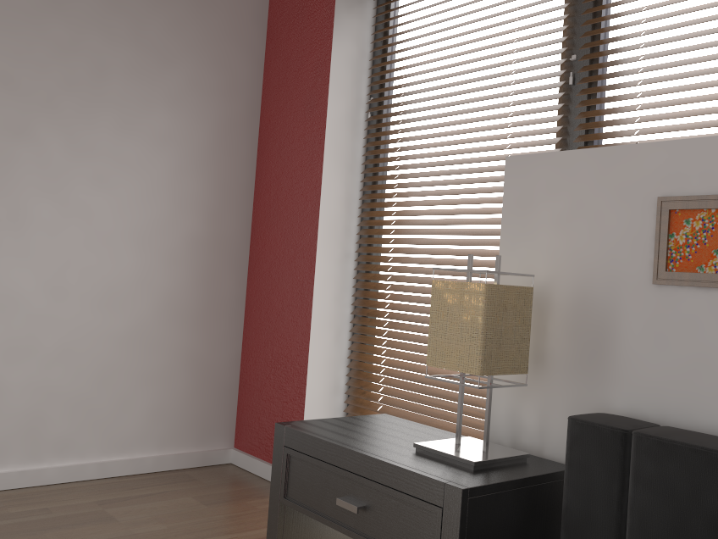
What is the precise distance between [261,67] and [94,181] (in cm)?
91

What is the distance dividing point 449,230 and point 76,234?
138 centimetres

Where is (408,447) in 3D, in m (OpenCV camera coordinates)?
(0.12, 0.44, 1.88)

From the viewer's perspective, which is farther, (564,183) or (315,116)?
(315,116)

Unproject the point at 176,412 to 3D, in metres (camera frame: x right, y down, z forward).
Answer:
(-0.75, 0.58, 3.11)

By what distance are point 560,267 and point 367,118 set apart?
1373mm

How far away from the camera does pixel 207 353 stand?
3188mm

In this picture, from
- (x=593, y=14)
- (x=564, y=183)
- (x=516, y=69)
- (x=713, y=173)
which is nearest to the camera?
(x=713, y=173)

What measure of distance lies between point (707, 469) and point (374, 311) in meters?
1.63

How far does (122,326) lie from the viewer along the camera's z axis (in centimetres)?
295

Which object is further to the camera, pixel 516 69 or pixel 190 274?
pixel 190 274

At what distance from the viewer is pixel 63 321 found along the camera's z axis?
9.23 ft

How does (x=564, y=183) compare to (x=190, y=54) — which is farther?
(x=190, y=54)

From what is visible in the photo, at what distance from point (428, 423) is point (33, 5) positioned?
204cm

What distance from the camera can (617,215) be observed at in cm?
179

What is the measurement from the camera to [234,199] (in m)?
3.24

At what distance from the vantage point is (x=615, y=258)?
70.3 inches

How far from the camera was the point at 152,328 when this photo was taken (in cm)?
303

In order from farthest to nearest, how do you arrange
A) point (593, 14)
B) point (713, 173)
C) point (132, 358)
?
1. point (132, 358)
2. point (593, 14)
3. point (713, 173)

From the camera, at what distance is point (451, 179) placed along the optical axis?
2.64m

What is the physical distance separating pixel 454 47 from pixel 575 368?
1386 millimetres

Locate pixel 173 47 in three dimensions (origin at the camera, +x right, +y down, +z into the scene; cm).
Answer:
(-75, -90, 304)

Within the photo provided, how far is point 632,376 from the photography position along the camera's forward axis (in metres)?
1.73
